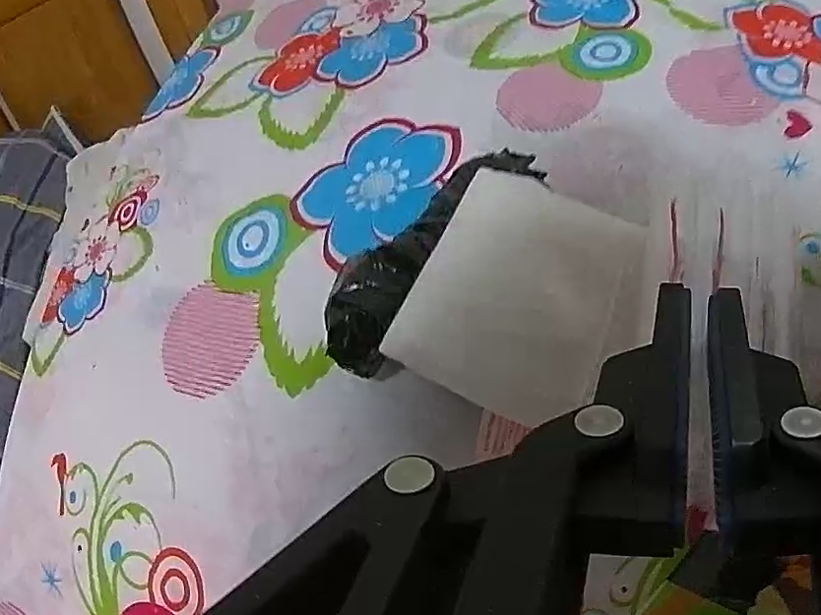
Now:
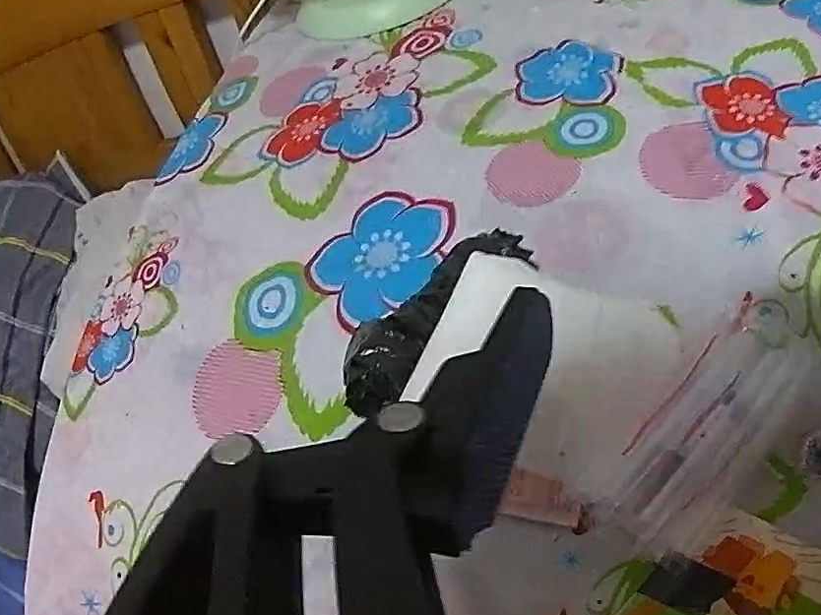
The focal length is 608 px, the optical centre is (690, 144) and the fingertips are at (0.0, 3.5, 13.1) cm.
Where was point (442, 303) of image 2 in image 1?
[439, 231]
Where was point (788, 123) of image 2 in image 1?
out of view
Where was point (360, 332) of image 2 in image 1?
[346, 266]
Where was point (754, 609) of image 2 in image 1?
[808, 598]
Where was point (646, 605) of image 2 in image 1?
[678, 596]
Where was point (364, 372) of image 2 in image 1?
[348, 312]
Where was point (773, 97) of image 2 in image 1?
[810, 25]
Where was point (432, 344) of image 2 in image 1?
[424, 276]
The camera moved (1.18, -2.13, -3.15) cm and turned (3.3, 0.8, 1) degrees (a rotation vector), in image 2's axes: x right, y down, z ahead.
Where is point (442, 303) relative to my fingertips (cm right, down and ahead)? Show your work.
Match in image 1: (439, 231)
Lens distortion: too large to triangulate
Depth by eye: about 21.5 cm
Right of the camera: about -9.6 cm
Down from the camera: about 6.1 cm
From the fingertips = (right, down, depth) - fingertips = (-9.6, 6.1, 21.5) - (0.0, 3.5, 13.1) = (-9.6, 2.6, 8.4) cm
Is that point where the fingertips would close? no
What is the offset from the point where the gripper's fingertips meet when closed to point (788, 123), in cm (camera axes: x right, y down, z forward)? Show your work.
Match in image 1: out of view, so can't triangulate
Depth by eye: about 36.2 cm
Right of the camera = (x - centre x) * depth / focal length = (788 - 690) * 36.2 / 608 = 5.8 cm
Down from the camera = (y - centre y) * depth / focal length = (123 - 144) * 36.2 / 608 = -1.3 cm
From the fingertips = (right, down, depth) - fingertips = (5.8, -1.3, 36.2) - (0.0, 3.5, 13.1) = (5.8, -4.8, 23.1) cm
Is that point where the fingertips would close? no
